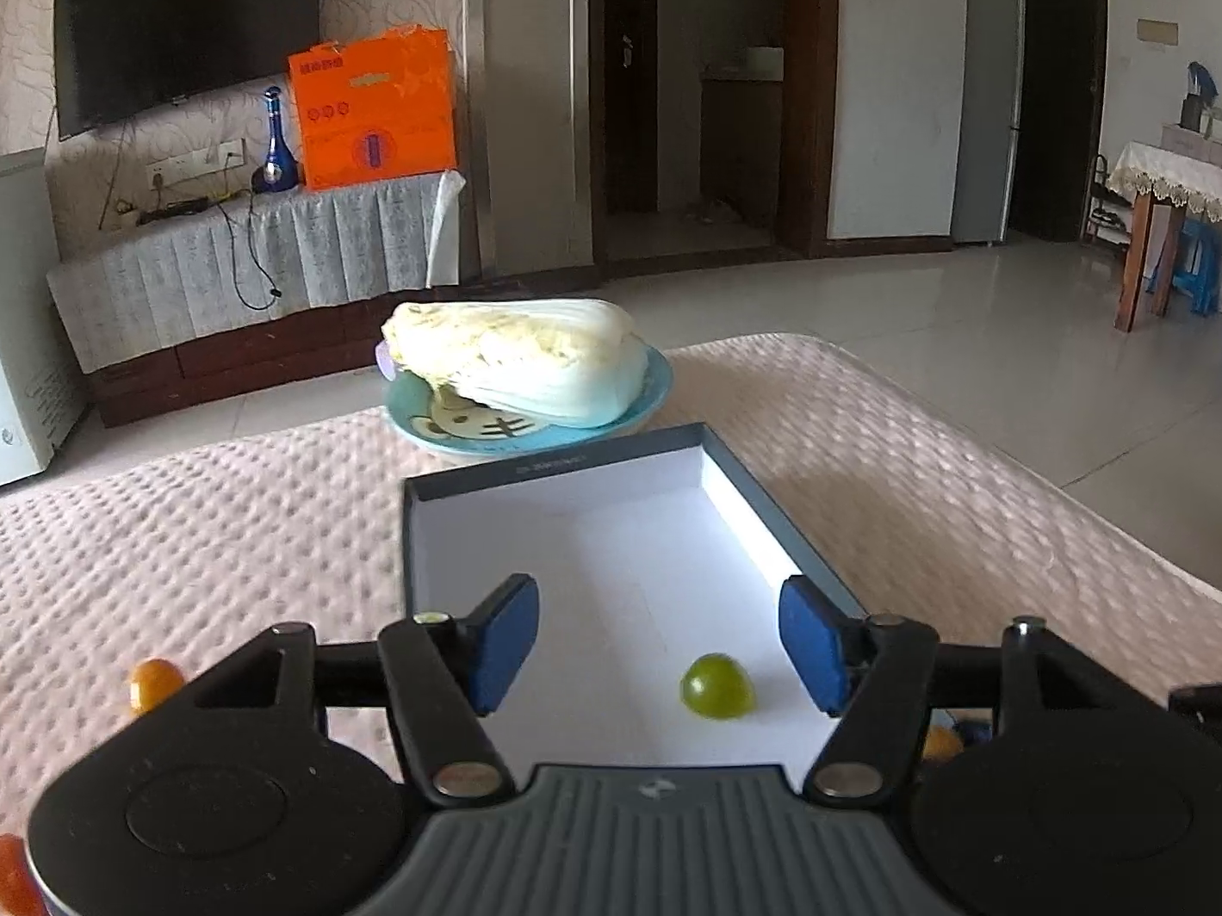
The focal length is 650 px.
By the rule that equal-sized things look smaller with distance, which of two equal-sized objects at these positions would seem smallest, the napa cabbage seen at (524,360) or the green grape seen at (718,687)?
the napa cabbage
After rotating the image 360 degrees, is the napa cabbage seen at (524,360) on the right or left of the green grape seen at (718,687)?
left
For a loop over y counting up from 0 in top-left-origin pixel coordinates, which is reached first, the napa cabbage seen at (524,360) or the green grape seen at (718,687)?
the napa cabbage
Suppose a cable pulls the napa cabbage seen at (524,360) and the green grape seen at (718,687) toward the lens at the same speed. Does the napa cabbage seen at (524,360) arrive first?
no
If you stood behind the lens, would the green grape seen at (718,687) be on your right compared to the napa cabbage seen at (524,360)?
yes
